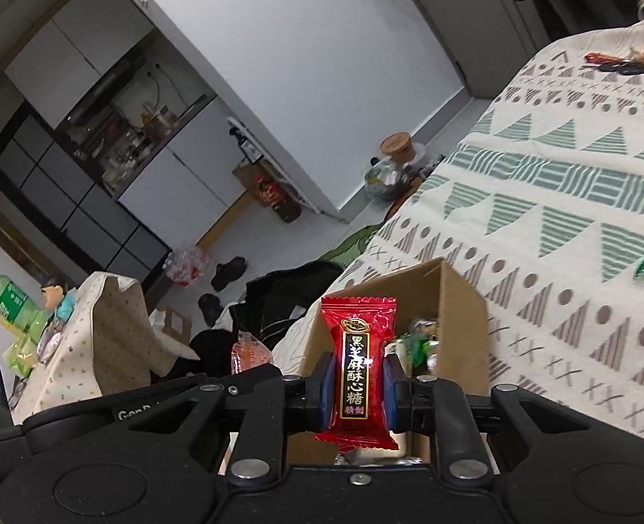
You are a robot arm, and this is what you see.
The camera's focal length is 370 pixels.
Tell me how far into the scene the surface at column 273, row 266 sits, measured from the camera. (in millimetres) Format: JSON
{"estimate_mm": 1743}
please estimate depth for the surface at column 307, row 252
(in millimetres) Format: JSON
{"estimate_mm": 1629}
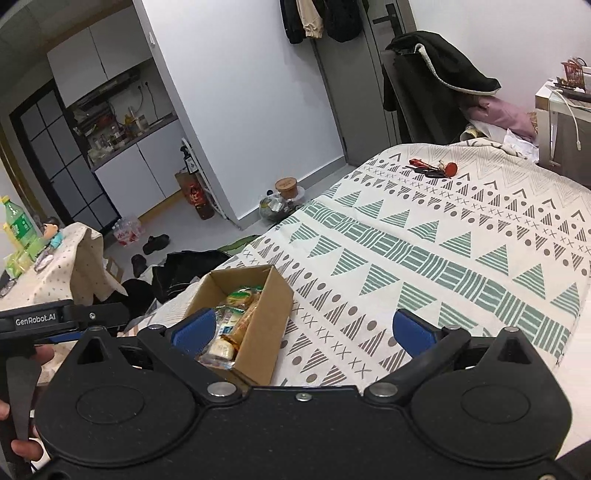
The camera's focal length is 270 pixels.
Tell me how far into the scene the surface at column 94, row 301 sits, measured from the camera. (in millimetres) Format: JSON
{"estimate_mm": 919}
please estimate depth for the surface at column 525, row 146
(in millimetres) Format: JSON
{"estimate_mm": 626}
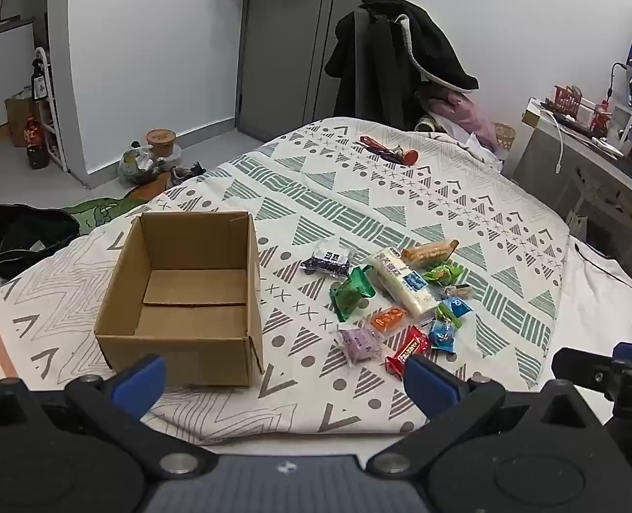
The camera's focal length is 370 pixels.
Tell me how far into the scene the surface at column 102, row 278 sits, measured from the camera. (in millimetres) Format: JSON
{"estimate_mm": 450}
please estimate depth for the surface at column 192, row 114
(in millimetres) Format: JSON
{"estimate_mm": 1636}
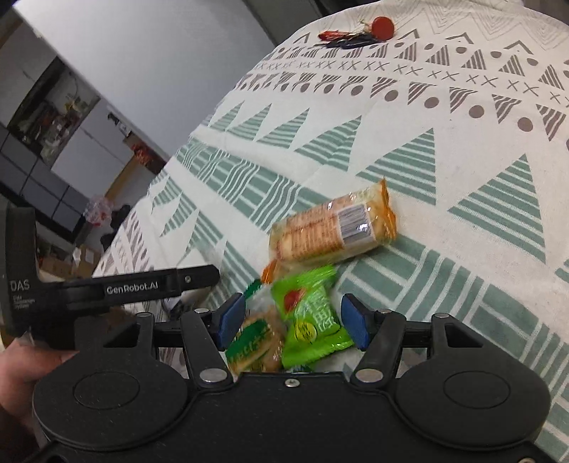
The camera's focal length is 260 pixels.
Tell me how far into the scene the surface at column 87, row 201 sits, measured from the camera. (in millimetres) Format: JSON
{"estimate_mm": 2329}
please estimate depth for the surface at column 454, row 77
(in millimetres) Format: JSON
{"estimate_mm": 198}
